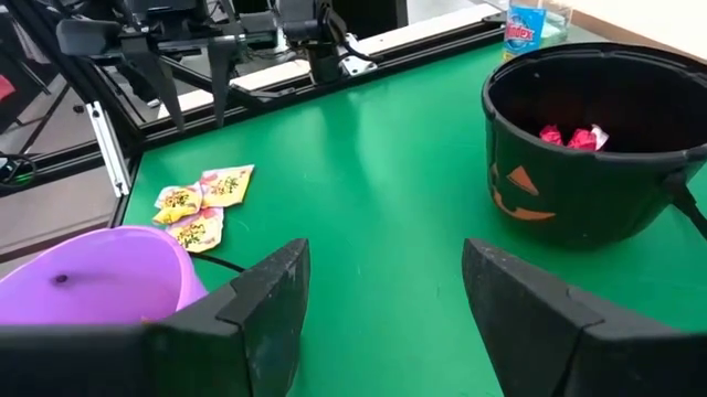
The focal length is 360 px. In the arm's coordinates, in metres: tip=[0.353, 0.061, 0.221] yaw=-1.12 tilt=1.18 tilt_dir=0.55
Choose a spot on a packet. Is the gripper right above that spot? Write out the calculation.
Packet: at (224, 182)
Where the gripper would land: below the image
Gap right in the image ≈ -0.241 m
Gap up in the image ≈ 0.314 m
Image right, in the arm's axes = (cos(yaw), sin(yaw)) = (cos(-1.12), sin(-1.12)) = (0.436, -0.900)
Image up, in the arm's axes = (-sin(yaw), cos(yaw)) = (0.900, 0.436)
Move = gap right * image right + gap up * image up = -0.241 * (0.436, -0.900) + 0.314 * (0.900, 0.436) = (0.178, 0.354) m
Goal = tip + move = (0.353, 0.061) + (0.178, 0.354) = (0.531, 0.415) m
Distance to move = sqrt(0.178^2 + 0.354^2) = 0.396 m
Lined up (within 0.02 m)? 0.396 >= 0.02, so no
